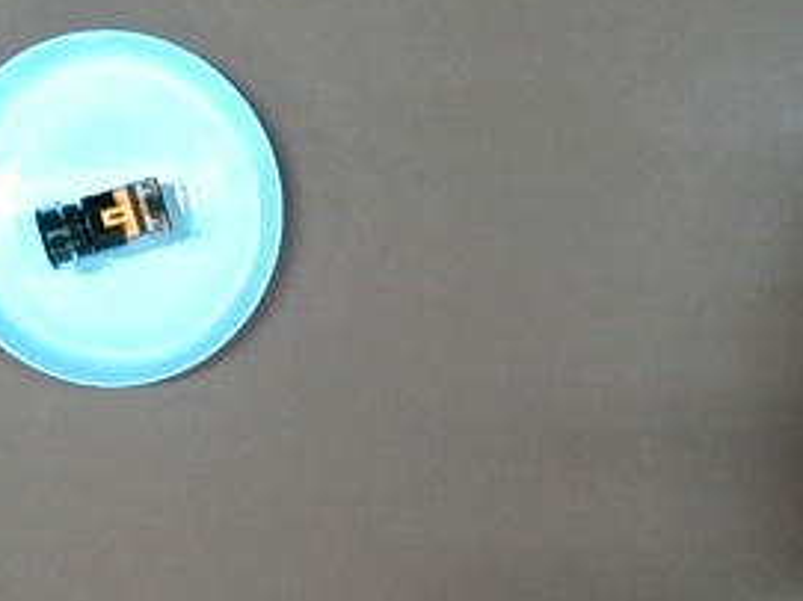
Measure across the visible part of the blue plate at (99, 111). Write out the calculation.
Actual size ≈ 18.6 cm
Edge pixels: (108, 31), (108, 386)
Apparent size = 386 − 31 = 355 px
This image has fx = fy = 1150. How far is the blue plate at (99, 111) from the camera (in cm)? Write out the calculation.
Depth = focal length × actual size / apparent size = 1150 × 18.6 / 355 = 60.3 cm
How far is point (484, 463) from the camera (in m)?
0.641
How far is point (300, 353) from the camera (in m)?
0.635
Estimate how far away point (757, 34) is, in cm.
59.8
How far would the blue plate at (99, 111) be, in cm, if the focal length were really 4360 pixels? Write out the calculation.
Depth = focal length × actual size / apparent size = 4360 × 18.6 / 355 = 228.4 cm
